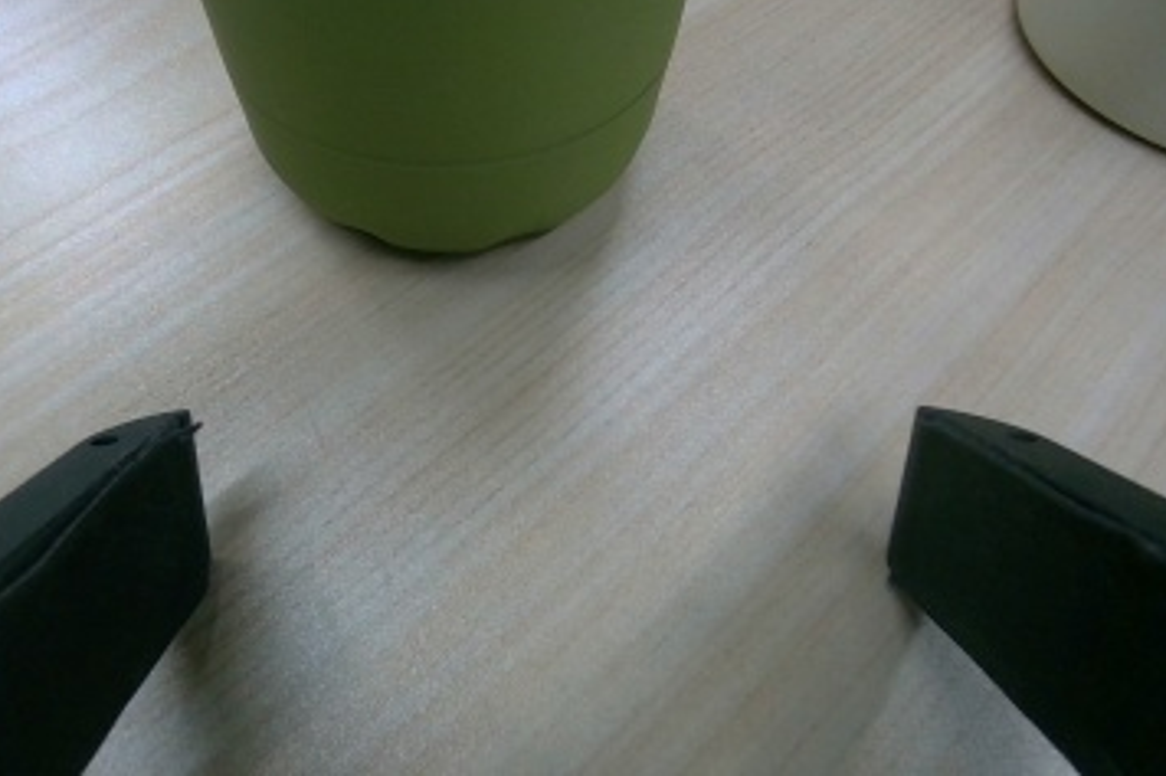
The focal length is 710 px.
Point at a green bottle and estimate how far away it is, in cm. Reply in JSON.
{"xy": [450, 106], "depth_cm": 8.9}
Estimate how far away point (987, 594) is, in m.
0.072
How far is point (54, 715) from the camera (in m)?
0.058
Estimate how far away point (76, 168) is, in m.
0.129
